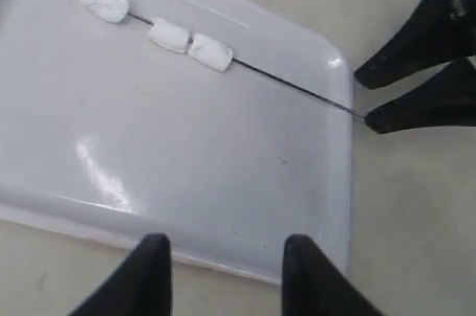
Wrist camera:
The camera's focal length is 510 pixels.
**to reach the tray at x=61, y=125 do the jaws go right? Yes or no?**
No.

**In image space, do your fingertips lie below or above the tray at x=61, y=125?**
Below.

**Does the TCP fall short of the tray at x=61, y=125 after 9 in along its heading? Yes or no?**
No.

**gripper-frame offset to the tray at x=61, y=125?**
Left: 3.5 in / down: 0.9 in / forward: 6.5 in.

